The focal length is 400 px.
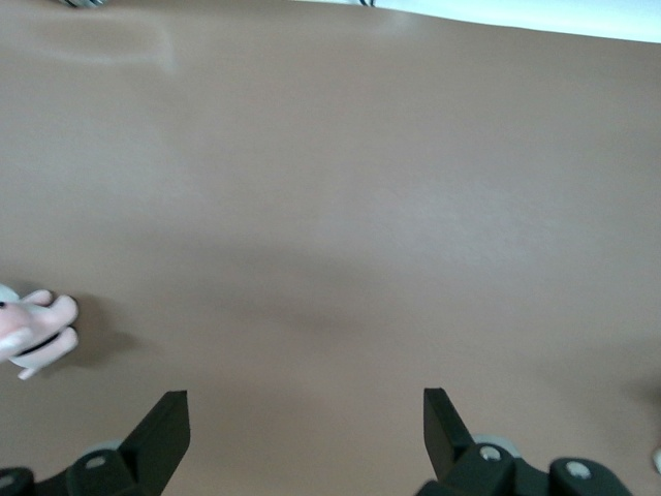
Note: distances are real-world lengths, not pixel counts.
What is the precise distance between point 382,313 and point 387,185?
0.19 meters

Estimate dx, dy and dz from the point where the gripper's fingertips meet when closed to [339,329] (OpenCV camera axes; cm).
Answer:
(2.0, 5.9, 43.5)

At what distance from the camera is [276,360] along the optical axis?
2.010 feet

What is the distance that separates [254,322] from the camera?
0.61m

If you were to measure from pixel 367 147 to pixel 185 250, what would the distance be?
0.32 metres

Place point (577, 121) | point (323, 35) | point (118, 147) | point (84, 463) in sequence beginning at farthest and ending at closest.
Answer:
1. point (118, 147)
2. point (323, 35)
3. point (577, 121)
4. point (84, 463)

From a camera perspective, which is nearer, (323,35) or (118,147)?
(323,35)

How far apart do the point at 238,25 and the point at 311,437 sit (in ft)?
2.10

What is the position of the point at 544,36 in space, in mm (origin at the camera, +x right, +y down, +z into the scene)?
(292, -294, 546)

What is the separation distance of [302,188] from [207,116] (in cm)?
18.9

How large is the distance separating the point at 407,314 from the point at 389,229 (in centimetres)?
12.6

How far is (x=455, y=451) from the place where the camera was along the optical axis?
0.369 ft

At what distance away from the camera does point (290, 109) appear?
598 mm

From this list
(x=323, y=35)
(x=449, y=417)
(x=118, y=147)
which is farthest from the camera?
(x=118, y=147)

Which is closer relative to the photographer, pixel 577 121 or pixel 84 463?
pixel 84 463

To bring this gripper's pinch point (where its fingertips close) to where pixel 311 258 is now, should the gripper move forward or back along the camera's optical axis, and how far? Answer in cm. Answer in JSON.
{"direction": "forward", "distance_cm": 43.7}

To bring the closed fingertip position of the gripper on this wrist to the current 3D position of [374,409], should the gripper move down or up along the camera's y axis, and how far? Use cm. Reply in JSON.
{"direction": "down", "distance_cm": 17.9}

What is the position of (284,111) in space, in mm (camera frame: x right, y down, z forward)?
(-73, -208, 599)

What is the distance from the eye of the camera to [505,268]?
563 millimetres

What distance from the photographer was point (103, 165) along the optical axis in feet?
2.10

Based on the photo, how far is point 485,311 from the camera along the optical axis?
569 millimetres

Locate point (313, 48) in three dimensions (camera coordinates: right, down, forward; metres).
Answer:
(-0.029, -0.299, 0.590)

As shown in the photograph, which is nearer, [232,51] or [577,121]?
[577,121]

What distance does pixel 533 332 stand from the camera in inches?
22.07

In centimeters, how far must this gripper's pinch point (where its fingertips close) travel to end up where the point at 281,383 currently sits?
47.7

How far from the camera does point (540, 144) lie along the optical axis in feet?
1.81

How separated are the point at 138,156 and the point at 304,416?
0.48 m
